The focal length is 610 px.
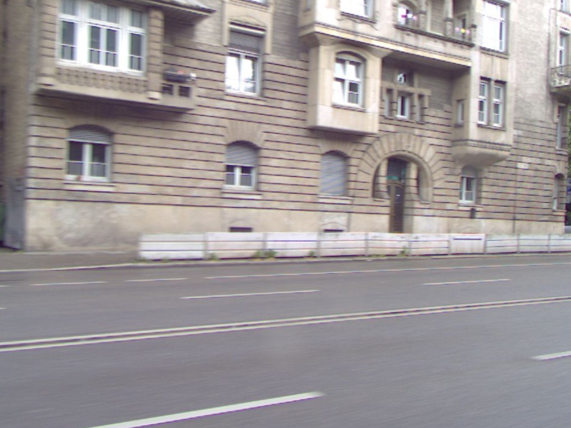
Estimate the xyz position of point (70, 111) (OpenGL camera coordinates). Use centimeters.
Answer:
(-665, 305, -1839)

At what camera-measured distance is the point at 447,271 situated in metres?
15.6

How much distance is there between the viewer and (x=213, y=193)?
2142 cm

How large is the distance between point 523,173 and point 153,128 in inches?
776

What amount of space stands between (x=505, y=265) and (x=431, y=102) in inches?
455

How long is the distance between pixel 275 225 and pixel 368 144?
17.9ft

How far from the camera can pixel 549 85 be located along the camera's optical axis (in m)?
32.2

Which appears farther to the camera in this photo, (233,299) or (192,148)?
(192,148)

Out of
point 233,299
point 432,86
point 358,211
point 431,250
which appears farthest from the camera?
point 432,86

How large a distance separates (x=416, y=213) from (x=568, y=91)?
41.9ft

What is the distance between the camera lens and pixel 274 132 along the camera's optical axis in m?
22.8

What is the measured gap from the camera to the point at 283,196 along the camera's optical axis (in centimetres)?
2310

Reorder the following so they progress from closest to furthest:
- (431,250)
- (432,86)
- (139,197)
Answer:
(139,197) → (431,250) → (432,86)

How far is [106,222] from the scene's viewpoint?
1920 centimetres

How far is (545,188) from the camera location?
1277 inches

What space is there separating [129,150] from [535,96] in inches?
856

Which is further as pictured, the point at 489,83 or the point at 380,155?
the point at 489,83

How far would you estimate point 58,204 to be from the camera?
59.9 feet

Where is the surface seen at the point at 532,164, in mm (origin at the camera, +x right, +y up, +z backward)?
(12320, 2397, -31920)

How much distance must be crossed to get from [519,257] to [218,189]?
10600 millimetres

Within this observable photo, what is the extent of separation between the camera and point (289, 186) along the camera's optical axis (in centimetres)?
2320

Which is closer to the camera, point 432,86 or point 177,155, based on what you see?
point 177,155

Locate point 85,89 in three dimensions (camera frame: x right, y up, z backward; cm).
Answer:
(-594, 357, -1775)
